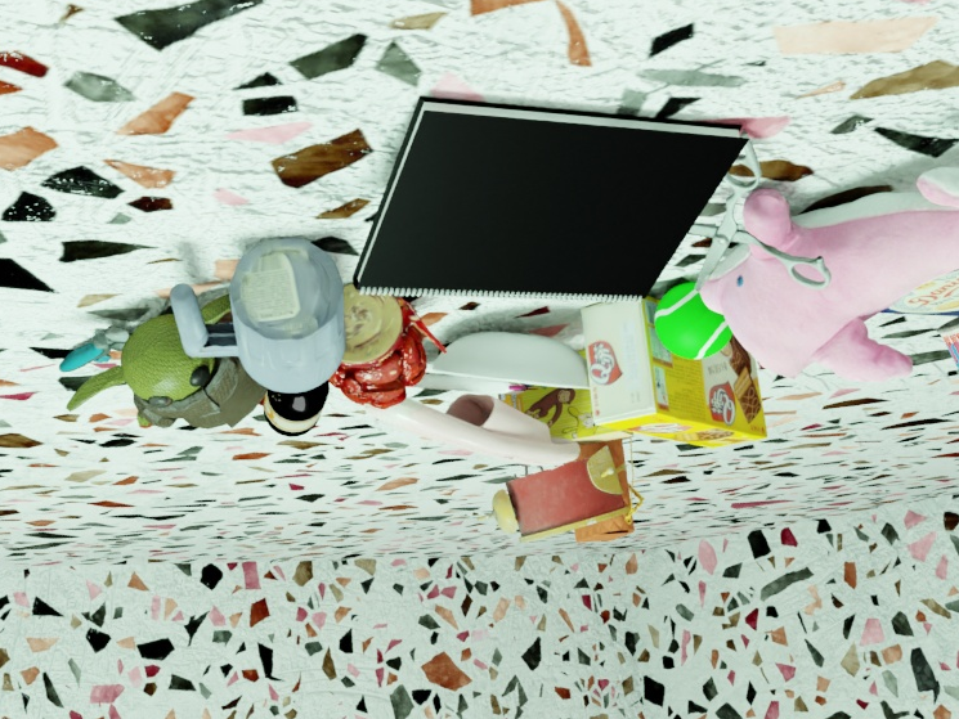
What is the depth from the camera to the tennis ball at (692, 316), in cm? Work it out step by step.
Opposite edges: (666, 291), (719, 351)
Real size across the view ≈ 6.7 cm
Size in the image = √((719 - 666)² + (351 - 291)²) = 80 px
Focal length ≈ 1180 px
Depth = focal length × real size / size in the image = 1180 × 6.7 / 80 = 98.8 cm
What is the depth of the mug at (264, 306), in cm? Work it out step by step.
Opposite edges: (173, 315), (343, 315)
Real size across the view ≈ 12.3 cm
Size in the image = 343 - 173 = 170 px
Depth = focal length × real size / size in the image = 1180 × 12.3 / 170 = 85.4 cm
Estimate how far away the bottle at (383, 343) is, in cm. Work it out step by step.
Opposite edges: (400, 298), (372, 407)
Real size across the view ≈ 9.2 cm
Size in the image = √((400 - 372)² + (407 - 298)²) = 113 px
Depth = focal length × real size / size in the image = 1180 × 9.2 / 113 = 96.1 cm
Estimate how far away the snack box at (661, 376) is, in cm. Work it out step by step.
Opposite edges: (587, 369), (756, 369)
Real size across the view ≈ 15.7 cm
Size in the image = 756 - 587 = 169 px
Depth = focal length × real size / size in the image = 1180 × 15.7 / 169 = 109.6 cm
